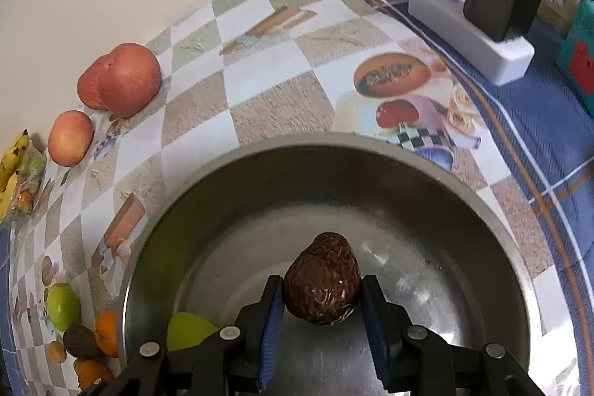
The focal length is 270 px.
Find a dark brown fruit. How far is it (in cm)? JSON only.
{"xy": [321, 281], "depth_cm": 10.6}
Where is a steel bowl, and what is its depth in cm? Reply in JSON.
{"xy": [441, 256], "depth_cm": 12.5}
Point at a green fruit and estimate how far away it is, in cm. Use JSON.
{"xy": [188, 329], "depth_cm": 11.6}
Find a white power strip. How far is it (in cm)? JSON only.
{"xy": [436, 5], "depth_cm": 15.3}
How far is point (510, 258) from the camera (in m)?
0.094
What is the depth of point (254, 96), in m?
0.176
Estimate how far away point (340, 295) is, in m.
0.105
